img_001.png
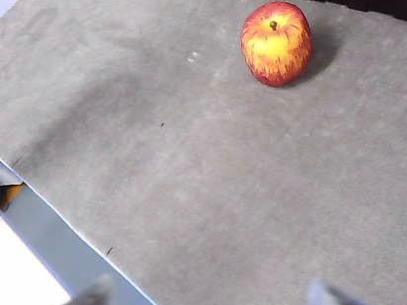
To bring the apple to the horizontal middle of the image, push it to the left.
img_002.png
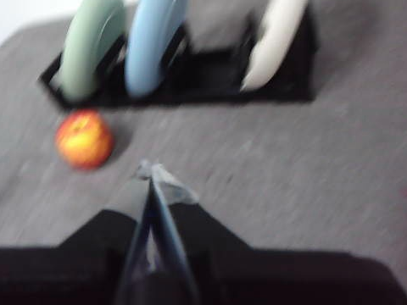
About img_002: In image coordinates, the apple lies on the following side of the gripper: left.
